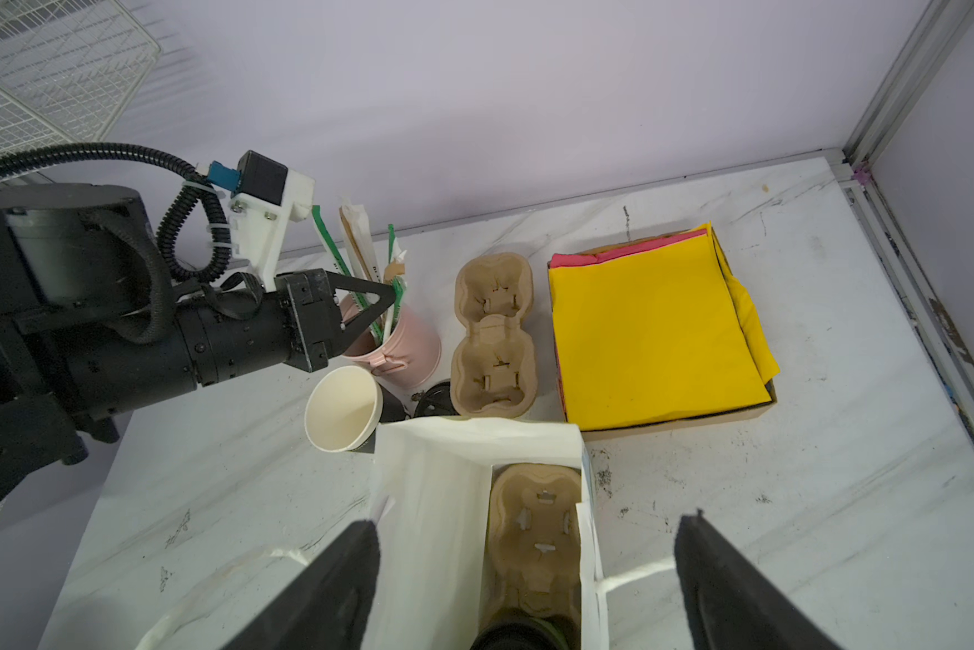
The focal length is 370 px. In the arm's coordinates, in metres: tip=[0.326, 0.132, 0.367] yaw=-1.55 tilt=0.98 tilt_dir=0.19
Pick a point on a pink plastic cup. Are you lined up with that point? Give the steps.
Pink plastic cup: at (411, 346)
Where the gripper would land, going straight down: (603, 535)
Error right in the image ≈ -0.208 m
Error up in the image ≈ 0.194 m
Image right, in the arm's axes = (cos(yaw), sin(yaw)) = (cos(-1.55), sin(-1.55)) = (0.021, -1.000)
Image up, in the arm's axes = (-sin(yaw), cos(yaw)) = (1.000, 0.021)
Move = error right * image right + error up * image up = -0.208 * (0.021, -1.000) + 0.194 * (1.000, 0.021) = (0.190, 0.212) m
Goal = tip + move = (0.326, 0.132) + (0.190, 0.212) = (0.516, 0.344) m
Length of the move = sqrt(0.190^2 + 0.212^2) = 0.285 m
Lined up (within 0.02 m)? 0.285 >= 0.02, so no
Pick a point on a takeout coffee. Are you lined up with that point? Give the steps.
Takeout coffee: at (515, 641)
Where the gripper would land, going straight down: (603, 535)
Error right in the image ≈ -0.063 m
Error up in the image ≈ -0.064 m
Image right, in the arm's axes = (cos(yaw), sin(yaw)) = (cos(-1.55), sin(-1.55)) = (0.021, -1.000)
Image up, in the arm's axes = (-sin(yaw), cos(yaw)) = (1.000, 0.021)
Move = error right * image right + error up * image up = -0.063 * (0.021, -1.000) + (-0.064) * (1.000, 0.021) = (-0.065, 0.062) m
Goal = tip + move = (0.326, 0.132) + (-0.065, 0.062) = (0.261, 0.194) m
Length of the move = sqrt((-0.065)^2 + 0.062^2) = 0.090 m
Lined up (within 0.02 m)? 0.090 >= 0.02, so no
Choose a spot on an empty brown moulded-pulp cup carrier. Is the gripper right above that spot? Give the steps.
Empty brown moulded-pulp cup carrier: at (494, 335)
Where the gripper would land, going straight down: (603, 535)
Error right in the image ≈ -0.107 m
Error up in the image ≈ 0.205 m
Image right, in the arm's axes = (cos(yaw), sin(yaw)) = (cos(-1.55), sin(-1.55)) = (0.021, -1.000)
Image up, in the arm's axes = (-sin(yaw), cos(yaw)) = (1.000, 0.021)
Move = error right * image right + error up * image up = -0.107 * (0.021, -1.000) + 0.205 * (1.000, 0.021) = (0.203, 0.111) m
Goal = tip + move = (0.326, 0.132) + (0.203, 0.111) = (0.529, 0.243) m
Length of the move = sqrt(0.203^2 + 0.111^2) = 0.231 m
Lined up (within 0.02 m)? 0.231 >= 0.02, so no
